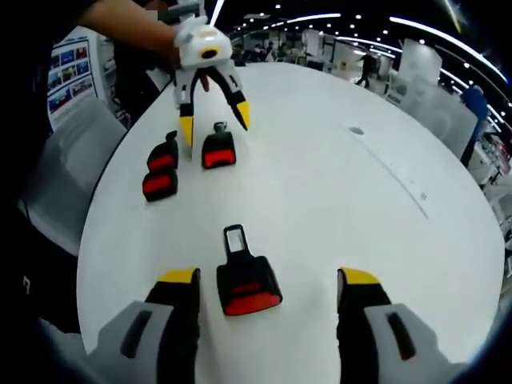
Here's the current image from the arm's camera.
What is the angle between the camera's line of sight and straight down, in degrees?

41

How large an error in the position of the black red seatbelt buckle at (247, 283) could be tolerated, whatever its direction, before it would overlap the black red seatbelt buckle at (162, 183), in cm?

8.8

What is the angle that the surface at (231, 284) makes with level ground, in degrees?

9

